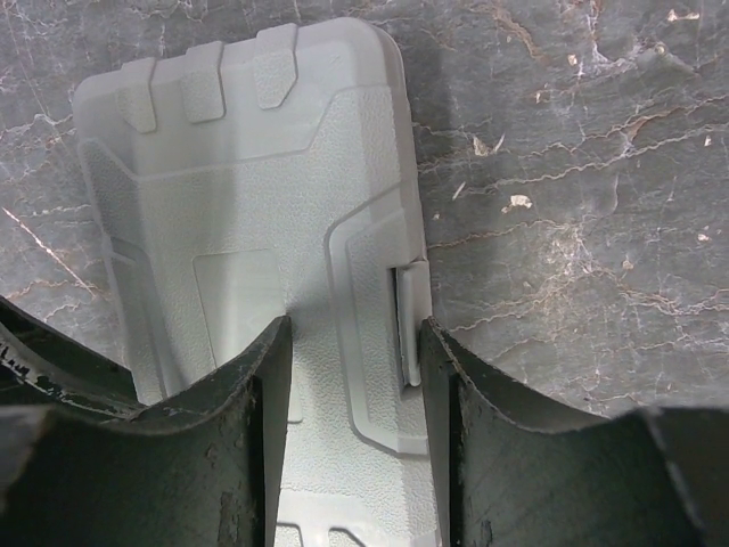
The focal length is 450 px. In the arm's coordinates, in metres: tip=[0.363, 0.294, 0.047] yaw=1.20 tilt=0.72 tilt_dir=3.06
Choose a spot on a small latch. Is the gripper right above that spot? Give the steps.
Small latch: pixel (410, 325)
Where the gripper would land: (356, 327)
Error right in the picture ≈ 0.018 m
Error up in the picture ≈ 0.003 m
Picture right, in the arm's axes = (cos(yaw), sin(yaw)) = (cos(1.20), sin(1.20)) = (0.362, 0.932)
Picture up, in the arm's axes = (-sin(yaw), cos(yaw)) = (-0.932, 0.362)
Move = error right × picture right + error up × picture up = 0.018 × (0.362, 0.932) + 0.003 × (-0.932, 0.362) = (0.004, 0.018) m
Goal = tip + move = (0.363, 0.294) + (0.004, 0.018) = (0.367, 0.312) m
Distance to move = √(0.004² + 0.018²) = 0.018 m
Lined up (within 0.02 m)? 0.018 < 0.02, so yes
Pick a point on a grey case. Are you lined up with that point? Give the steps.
Grey case: pixel (251, 228)
Where the gripper would land: (356, 327)
Error right in the picture ≈ -0.033 m
Error up in the picture ≈ 0.033 m
Picture right, in the arm's axes = (cos(yaw), sin(yaw)) = (cos(1.20), sin(1.20)) = (0.362, 0.932)
Picture up, in the arm's axes = (-sin(yaw), cos(yaw)) = (-0.932, 0.362)
Move = error right × picture right + error up × picture up = -0.033 × (0.362, 0.932) + 0.033 × (-0.932, 0.362) = (-0.043, -0.019) m
Goal = tip + move = (0.363, 0.294) + (-0.043, -0.019) = (0.320, 0.275) m
Distance to move = √((-0.043)² + (-0.019)²) = 0.047 m
Lined up (within 0.02 m)? 0.047 ≥ 0.02, so no
